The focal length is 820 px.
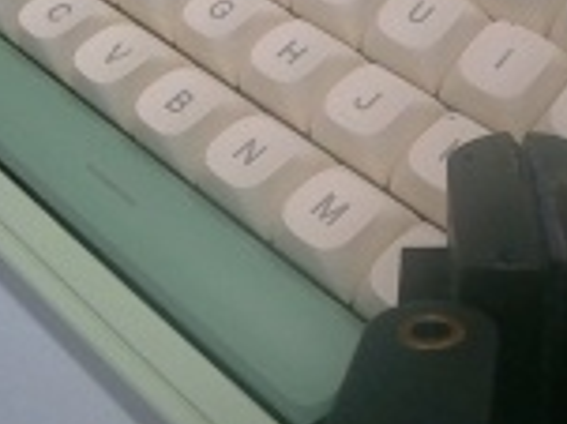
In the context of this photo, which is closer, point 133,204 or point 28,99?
point 133,204

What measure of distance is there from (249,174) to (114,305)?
0.099 feet

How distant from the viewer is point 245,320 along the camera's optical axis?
0.416ft

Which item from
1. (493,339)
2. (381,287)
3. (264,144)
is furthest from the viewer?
(264,144)

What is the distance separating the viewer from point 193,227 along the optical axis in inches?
5.38

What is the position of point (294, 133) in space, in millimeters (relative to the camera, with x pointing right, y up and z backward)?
(3, 14, -143)

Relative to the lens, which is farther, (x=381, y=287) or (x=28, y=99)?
(x=28, y=99)

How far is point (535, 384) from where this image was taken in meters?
0.075

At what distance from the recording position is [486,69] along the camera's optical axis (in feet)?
0.432

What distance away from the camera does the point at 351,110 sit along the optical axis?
13.6 cm

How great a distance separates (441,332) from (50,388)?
11.0 centimetres

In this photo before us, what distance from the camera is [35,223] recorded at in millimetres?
154

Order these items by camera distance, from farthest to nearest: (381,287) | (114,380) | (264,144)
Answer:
1. (114,380)
2. (264,144)
3. (381,287)

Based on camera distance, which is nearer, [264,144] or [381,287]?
[381,287]

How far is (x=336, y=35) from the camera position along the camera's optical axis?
15.3 centimetres

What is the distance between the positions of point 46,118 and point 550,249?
111mm

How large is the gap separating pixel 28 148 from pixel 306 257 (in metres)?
0.058

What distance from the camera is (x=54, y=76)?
17.1cm

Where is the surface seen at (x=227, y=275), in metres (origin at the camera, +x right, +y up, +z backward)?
(-0.008, -0.010, -0.131)

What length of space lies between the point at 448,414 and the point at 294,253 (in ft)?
0.235

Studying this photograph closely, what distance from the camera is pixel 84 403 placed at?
15.9 cm

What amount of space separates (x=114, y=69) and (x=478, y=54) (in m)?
0.066

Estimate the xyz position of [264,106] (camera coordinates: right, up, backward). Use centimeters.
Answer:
(-0.3, 1.9, -15.1)
